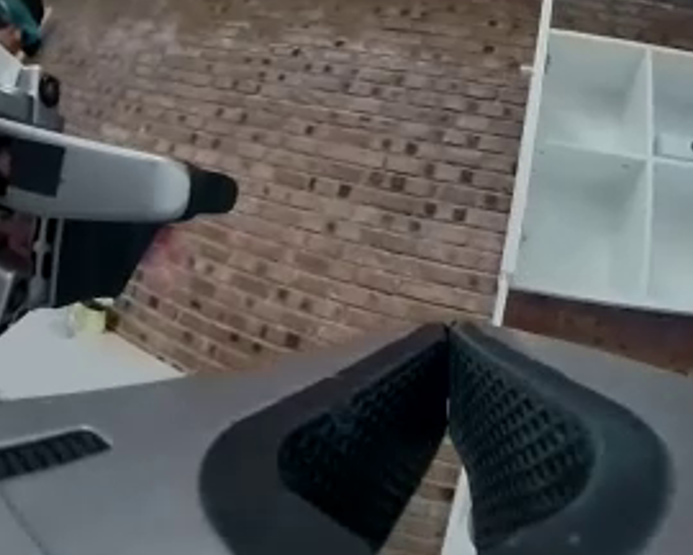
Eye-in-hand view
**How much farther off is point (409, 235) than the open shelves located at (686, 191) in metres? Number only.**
0.47

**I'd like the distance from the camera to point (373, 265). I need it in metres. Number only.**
1.34

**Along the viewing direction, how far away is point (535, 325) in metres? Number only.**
1.11

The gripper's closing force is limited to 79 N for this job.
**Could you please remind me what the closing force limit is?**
79 N

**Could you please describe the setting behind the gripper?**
An indoor space with a brick wall

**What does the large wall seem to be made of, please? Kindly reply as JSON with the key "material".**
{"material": "brick"}

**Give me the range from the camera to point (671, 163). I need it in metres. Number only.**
0.72

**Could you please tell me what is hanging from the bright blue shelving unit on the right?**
The shelving unit on the right is actually white, not bright blue, and nothing can be seen hanging from it.

